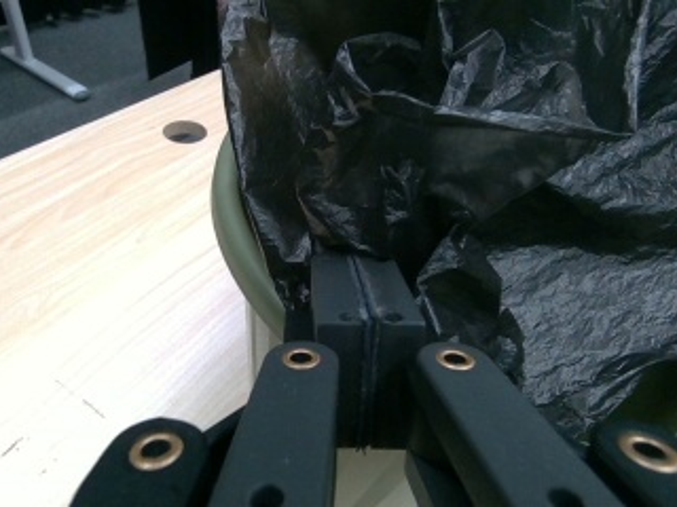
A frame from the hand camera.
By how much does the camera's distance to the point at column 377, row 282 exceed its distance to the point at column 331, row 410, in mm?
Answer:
34
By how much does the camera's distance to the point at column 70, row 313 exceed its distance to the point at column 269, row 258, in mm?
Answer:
215
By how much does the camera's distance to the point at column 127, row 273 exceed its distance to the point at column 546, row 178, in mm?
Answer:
264
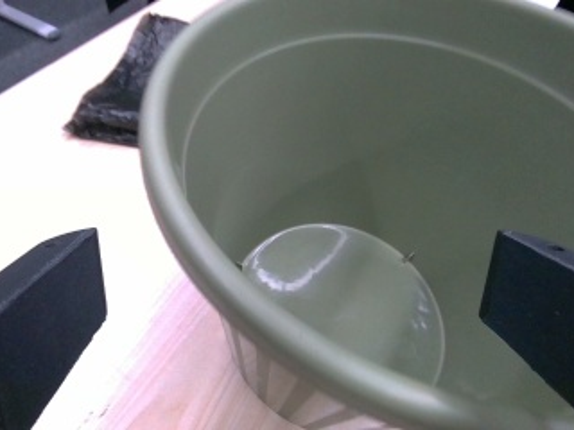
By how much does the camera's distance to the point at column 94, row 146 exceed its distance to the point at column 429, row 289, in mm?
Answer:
125
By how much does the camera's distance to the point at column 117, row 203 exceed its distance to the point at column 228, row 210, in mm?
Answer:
120
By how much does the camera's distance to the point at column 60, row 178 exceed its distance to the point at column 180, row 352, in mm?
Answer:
80
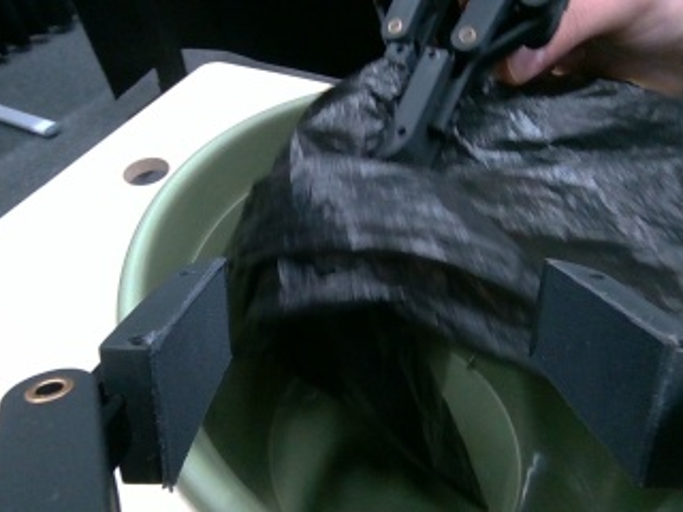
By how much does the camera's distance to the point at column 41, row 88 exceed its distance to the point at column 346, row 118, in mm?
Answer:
1753
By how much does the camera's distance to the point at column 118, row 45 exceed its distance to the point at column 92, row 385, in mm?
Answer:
1437
